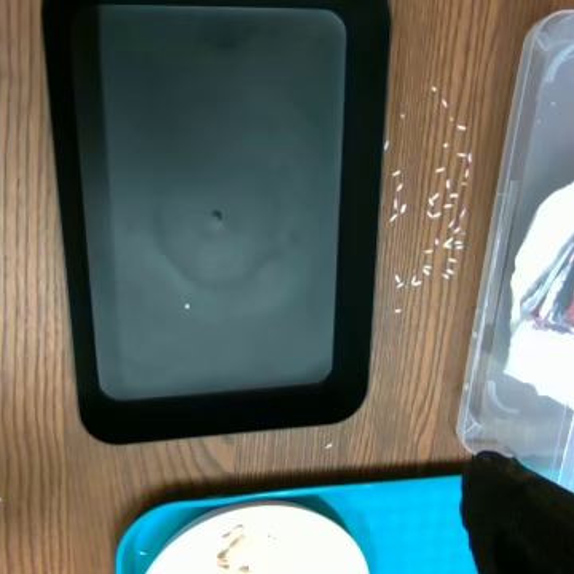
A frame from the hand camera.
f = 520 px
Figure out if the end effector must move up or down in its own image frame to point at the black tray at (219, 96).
Nudge it up.

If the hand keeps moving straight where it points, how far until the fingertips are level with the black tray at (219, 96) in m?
0.264 m in the pointing direction.

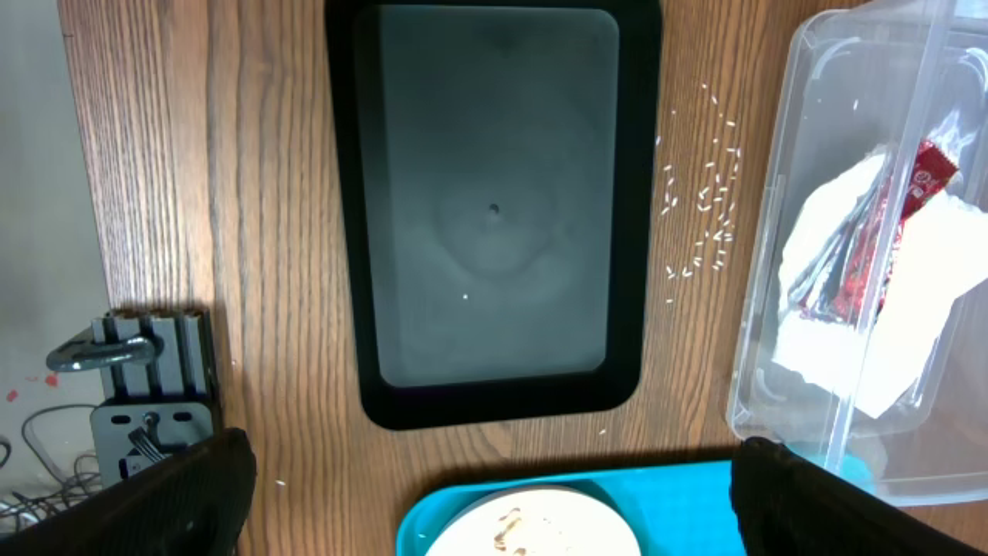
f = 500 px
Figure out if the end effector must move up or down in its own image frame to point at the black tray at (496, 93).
Nudge it up.

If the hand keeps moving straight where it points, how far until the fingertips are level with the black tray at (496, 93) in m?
0.264 m in the pointing direction.

